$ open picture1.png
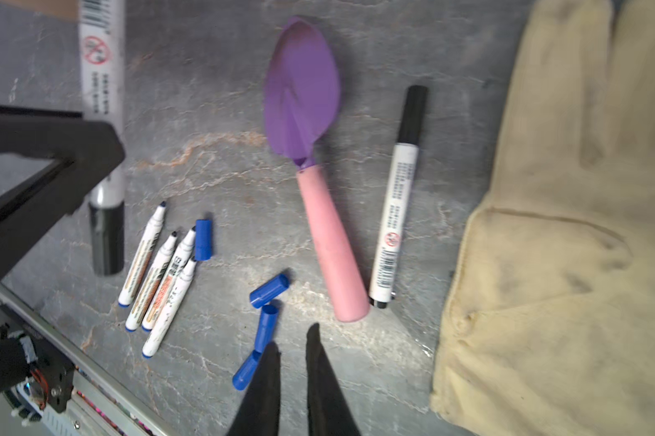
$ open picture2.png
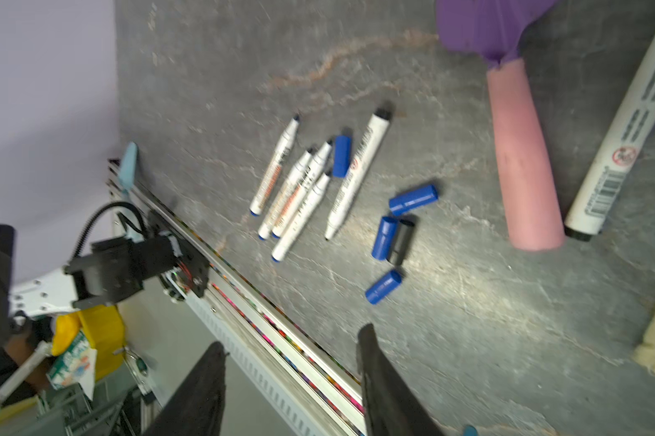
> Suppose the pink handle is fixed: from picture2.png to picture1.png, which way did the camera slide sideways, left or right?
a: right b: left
a
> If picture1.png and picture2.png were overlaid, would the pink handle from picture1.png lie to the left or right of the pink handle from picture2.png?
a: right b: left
b
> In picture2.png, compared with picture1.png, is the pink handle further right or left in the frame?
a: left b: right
b
